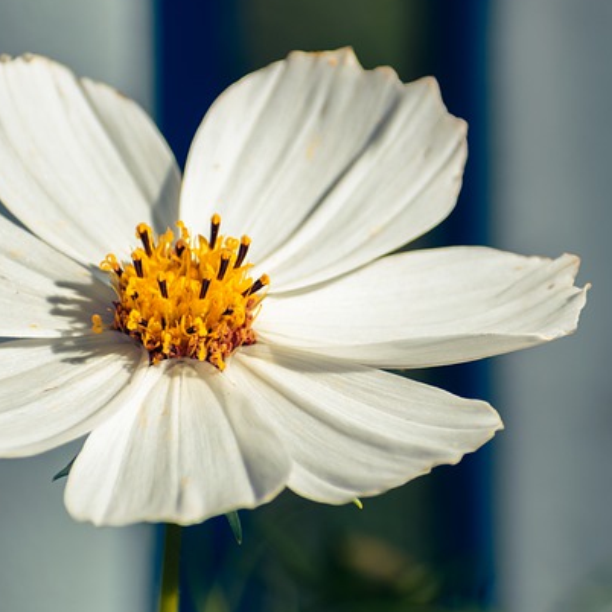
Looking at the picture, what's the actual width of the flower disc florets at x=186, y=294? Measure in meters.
My estimate is 0.015 meters.
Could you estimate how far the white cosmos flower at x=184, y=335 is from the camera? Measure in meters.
The camera is 0.176 meters from the white cosmos flower at x=184, y=335.
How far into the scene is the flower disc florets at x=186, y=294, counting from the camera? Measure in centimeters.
Around 17.7 centimeters.
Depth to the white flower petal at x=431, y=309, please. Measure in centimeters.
Looks like 17.7 centimeters.
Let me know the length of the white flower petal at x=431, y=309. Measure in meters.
It's 0.032 meters long.
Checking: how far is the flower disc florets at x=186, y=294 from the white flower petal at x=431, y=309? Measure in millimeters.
My estimate is 24 millimeters.
